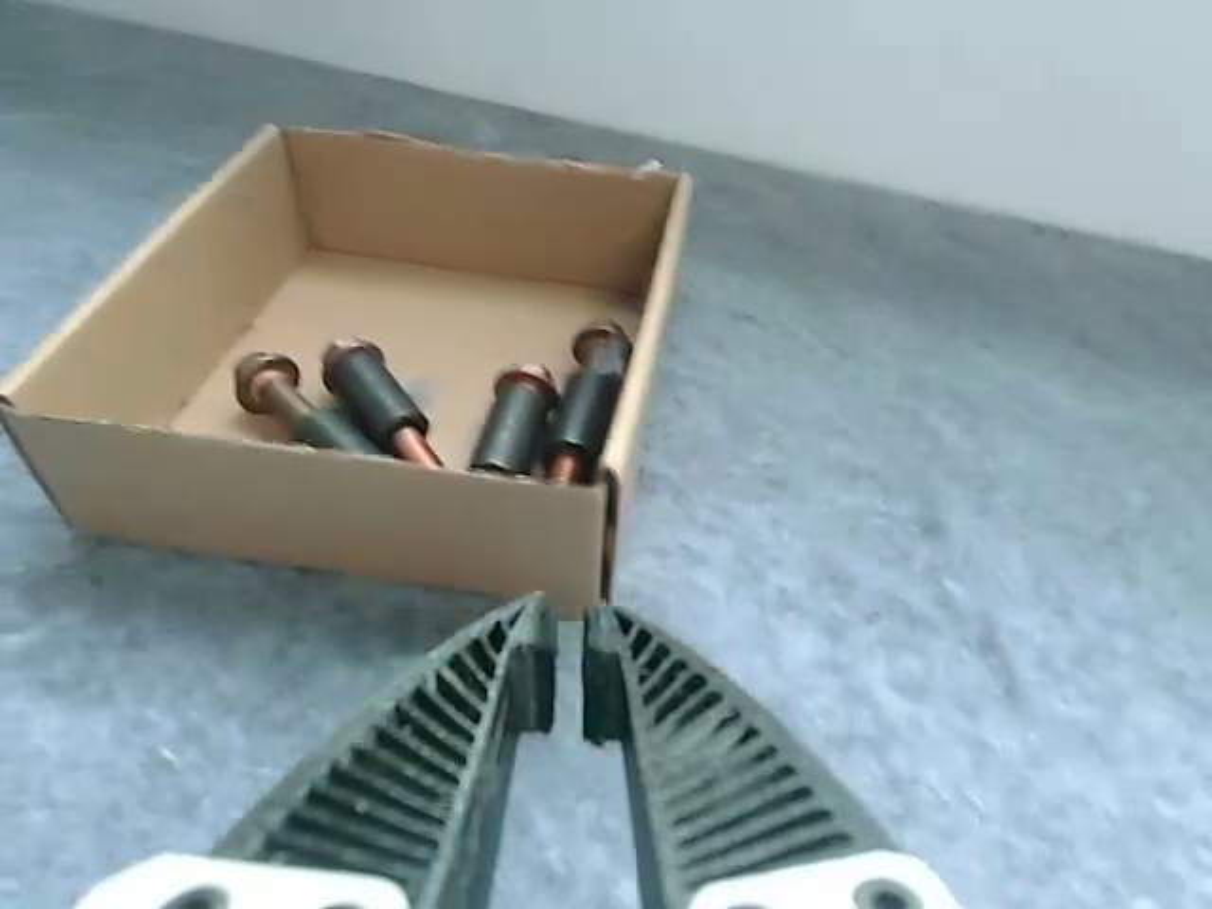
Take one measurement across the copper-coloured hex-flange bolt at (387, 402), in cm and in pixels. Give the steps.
Physical size ≈ 1.7 cm
Edges: (358, 423), (406, 390)
Size in the image = √((406 - 358)² + (423 - 390)²) = 58 px
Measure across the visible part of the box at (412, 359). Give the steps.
Physical size ≈ 15.3 cm
Edges: (83, 304), (646, 398)
Size in the image = √((646 - 83)² + (398 - 304)²) = 571 px
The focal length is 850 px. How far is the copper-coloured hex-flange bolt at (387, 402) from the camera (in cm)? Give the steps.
Distance = focal length × physical size / size in the image = 850 × 1.7 / 58 = 24.9 cm
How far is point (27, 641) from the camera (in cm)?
21.2
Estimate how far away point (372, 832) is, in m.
0.081
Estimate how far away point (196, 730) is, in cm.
19.8
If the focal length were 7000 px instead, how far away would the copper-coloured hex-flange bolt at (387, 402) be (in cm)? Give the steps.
Distance = focal length × physical size / size in the image = 7000 × 1.7 / 58 = 205.2 cm
